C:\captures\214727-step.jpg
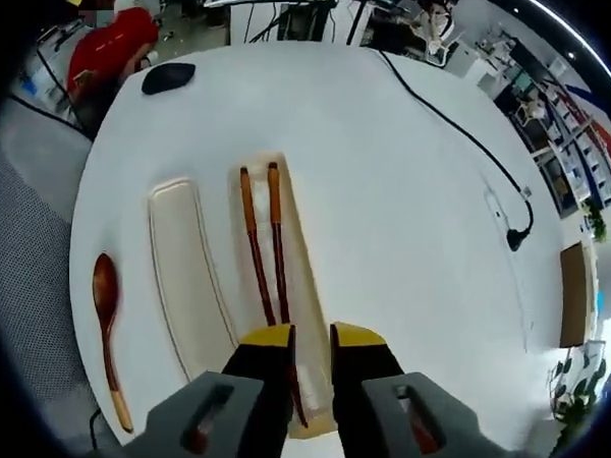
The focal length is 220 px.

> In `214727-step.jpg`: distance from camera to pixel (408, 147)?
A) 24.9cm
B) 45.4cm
A
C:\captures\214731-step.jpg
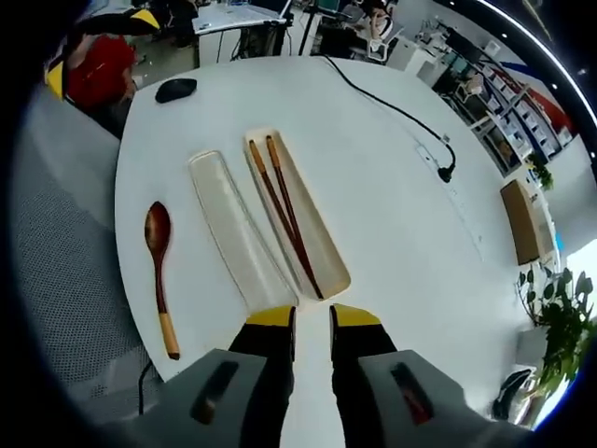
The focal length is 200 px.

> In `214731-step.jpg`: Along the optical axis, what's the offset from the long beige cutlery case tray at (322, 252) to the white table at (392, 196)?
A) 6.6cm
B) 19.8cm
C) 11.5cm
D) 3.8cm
A
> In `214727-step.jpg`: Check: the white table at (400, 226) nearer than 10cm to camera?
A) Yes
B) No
B
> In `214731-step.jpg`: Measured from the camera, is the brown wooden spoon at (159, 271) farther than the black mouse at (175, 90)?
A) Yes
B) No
B
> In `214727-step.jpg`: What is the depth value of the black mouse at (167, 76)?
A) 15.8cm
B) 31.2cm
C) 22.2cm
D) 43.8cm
C
